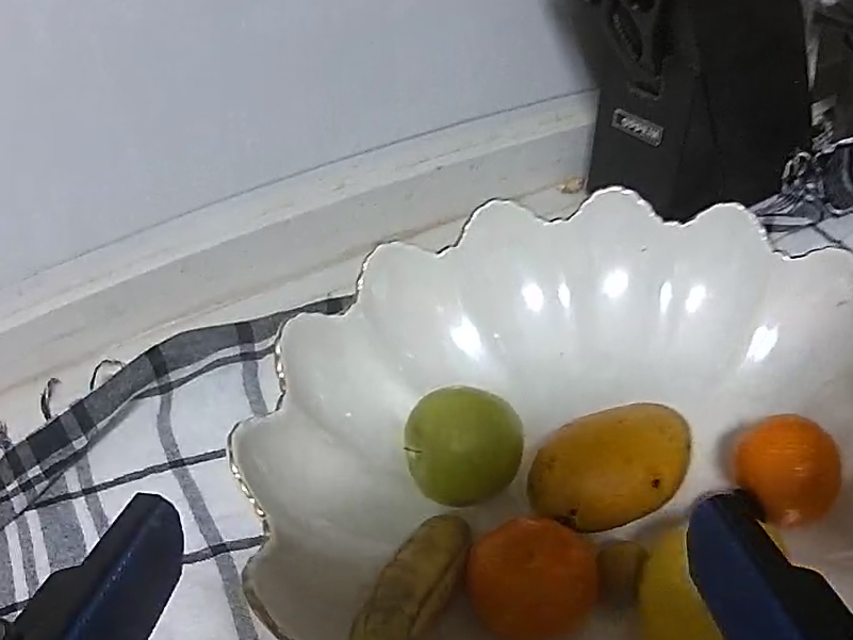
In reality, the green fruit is 5 centimetres wide.
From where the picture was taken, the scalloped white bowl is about 32 centimetres away.
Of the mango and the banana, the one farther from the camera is the mango.
